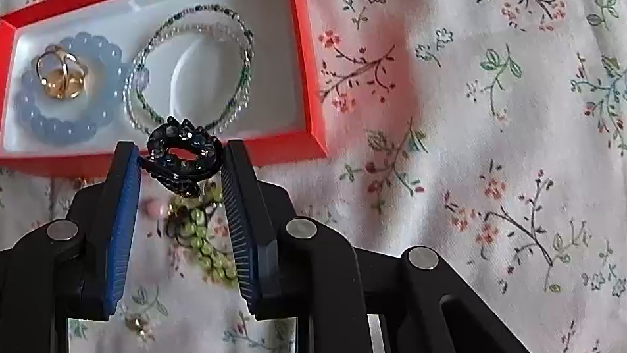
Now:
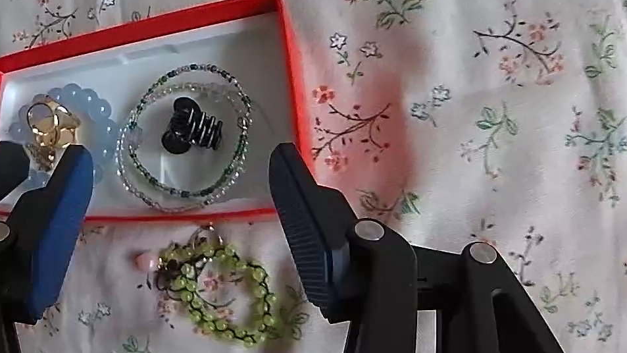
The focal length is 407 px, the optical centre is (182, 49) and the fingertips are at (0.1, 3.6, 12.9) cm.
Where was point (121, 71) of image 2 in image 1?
[131, 17]
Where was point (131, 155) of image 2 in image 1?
[139, 95]
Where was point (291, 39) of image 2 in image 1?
out of view
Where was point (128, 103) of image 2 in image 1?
[137, 46]
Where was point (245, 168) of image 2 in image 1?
[248, 102]
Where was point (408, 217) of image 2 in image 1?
[416, 155]
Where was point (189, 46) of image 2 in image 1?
out of view
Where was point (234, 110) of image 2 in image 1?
[238, 47]
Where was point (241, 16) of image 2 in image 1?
out of view
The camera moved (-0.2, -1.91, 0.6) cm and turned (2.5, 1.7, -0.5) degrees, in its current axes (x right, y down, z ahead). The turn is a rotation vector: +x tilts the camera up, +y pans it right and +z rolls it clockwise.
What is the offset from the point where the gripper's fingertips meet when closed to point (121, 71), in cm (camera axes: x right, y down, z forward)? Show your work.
Same point in image 1: (131, 17)
Lens distortion: small
Corrected for the turn = (131, 17) rotated by (-2.5, -1.7, 0.5) degrees = (119, 34)
Disparity in y = 34 − 71 = -37 px
Pixels from centre = 34 − 49 = -15 px
Depth = (focal length × move down − pixels from centre × move ahead) ÷ disparity = (407 × (-1.91) − (-15) × 0.6) ÷ (-37) = (-777.37 − (-9)) ÷ (-37) = -768.37 ÷ (-37) = 20.8 cm
Right of the camera = (x − centre x) × depth ÷ focal length = (121 − 182) × 20.8 ÷ 407 = -3.1 cm
Down from the camera = (y − centre y) × depth ÷ focal length = (71 − 49) × 20.8 ÷ 407 = 1.1 cm
From the fingertips = (right, down, depth) − fingertips = (-3.1, 1.1, 20.8) − (0.1, 3.6, 12.9) = (-3.2, -2.5, 7.9) cm
Is that point where the fingertips would close? no
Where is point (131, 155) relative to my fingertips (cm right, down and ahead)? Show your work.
Same point in image 1: (139, 95)
Lens distortion: small
Corrected for the turn = (139, 95) rotated by (-2.5, -1.7, 0.5) degrees = (126, 113)
Disparity in y = 113 − 155 = -42 px
Pixels from centre = 113 − 49 = 64 px
Depth = (focal length × move down − pixels from centre × move ahead) ÷ disparity = (407 × (-1.91) − 64 × 0.6) ÷ (-42) = (-777.37 − 38.4) ÷ (-42) = -815.77 ÷ (-42) = 19.4 cm
Right of the camera ≈ -2.5 cm
Down from the camera ≈ 5.2 cm
From the fingertips = (right, down, depth) − fingertips = (-2.5, 5.2, 19.4) − (0.1, 3.6, 12.9) = (-2.6, 1.6, 6.5) cm
Is that point where the fingertips would close? no
